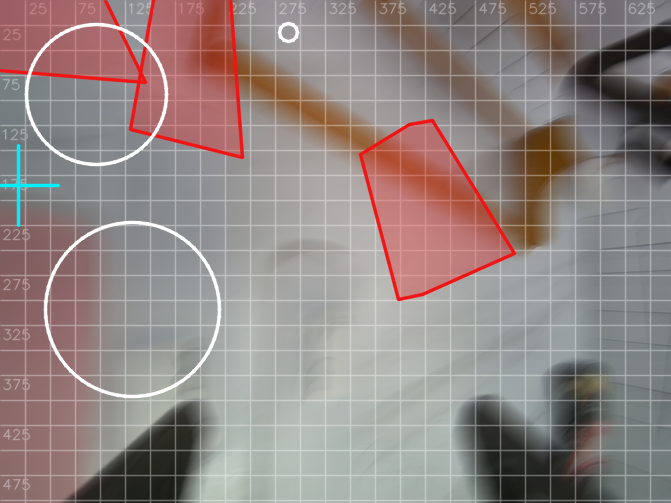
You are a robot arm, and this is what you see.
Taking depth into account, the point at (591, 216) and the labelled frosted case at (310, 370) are 59 cm apart.
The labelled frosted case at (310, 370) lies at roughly 23 cm from the camera.
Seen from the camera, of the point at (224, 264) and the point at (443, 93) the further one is the point at (443, 93).
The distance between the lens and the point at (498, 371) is 41 cm.
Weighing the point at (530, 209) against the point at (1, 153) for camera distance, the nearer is the point at (1, 153).
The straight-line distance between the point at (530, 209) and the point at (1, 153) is 59 cm.
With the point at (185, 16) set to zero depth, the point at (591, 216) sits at 33 cm.
